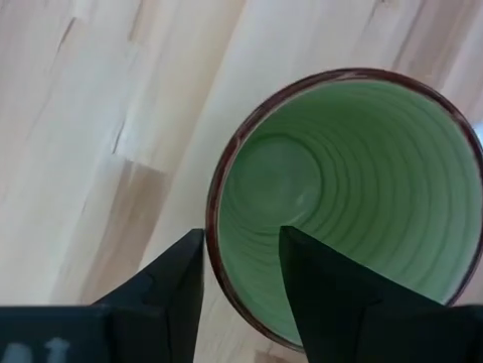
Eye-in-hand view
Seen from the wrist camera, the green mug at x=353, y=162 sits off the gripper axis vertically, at 1.4 centimeters up.
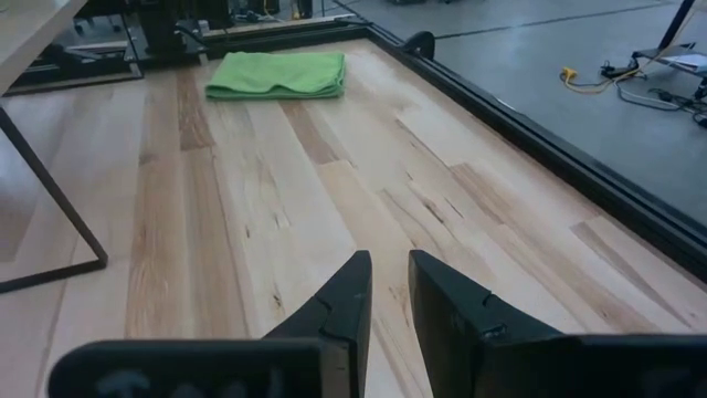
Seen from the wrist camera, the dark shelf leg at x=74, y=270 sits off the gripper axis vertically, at 9.3 centimeters down.
